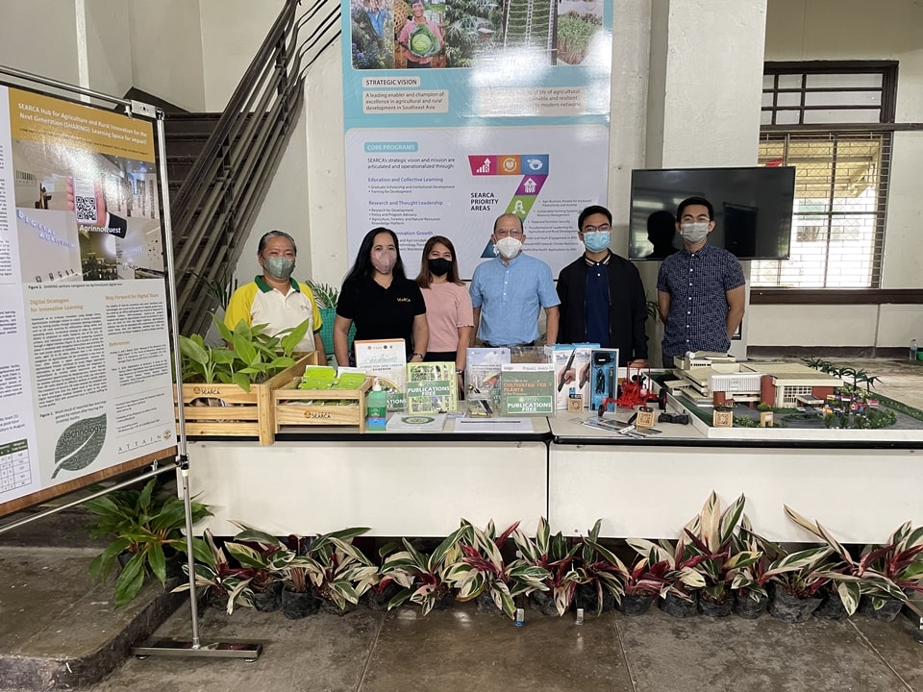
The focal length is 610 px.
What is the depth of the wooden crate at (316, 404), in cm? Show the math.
Endpoints: (274, 404), (366, 404)
Real size ≈ 33.4 cm
Apparent size = 366 − 274 = 92 px
Distance = focal length × real size ÷ apparent size = 610 × 33.4 ÷ 92 = 221.5 cm
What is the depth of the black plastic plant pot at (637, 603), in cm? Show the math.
Endpoints: (619, 604), (651, 605)
Real size ≈ 11.9 cm
Apparent size = √((651 − 619)² + (605 − 604)²) = 32 px
Distance = focal length × real size ÷ apparent size = 610 × 11.9 ÷ 32 = 226.8 cm
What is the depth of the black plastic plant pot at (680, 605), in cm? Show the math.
Endpoints: (659, 604), (697, 606)
Real size ≈ 14.0 cm
Apparent size = √((697 − 659)² + (606 − 604)²) = 38 px
Distance = focal length × real size ÷ apparent size = 610 × 14.0 ÷ 38 = 224.7 cm
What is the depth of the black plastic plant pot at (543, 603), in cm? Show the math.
Endpoints: (530, 593), (558, 615)
Real size ≈ 13.0 cm
Apparent size = √((558 − 530)² + (615 − 593)²) = 36 px
Distance = focal length × real size ÷ apparent size = 610 × 13.0 ÷ 36 = 220.3 cm
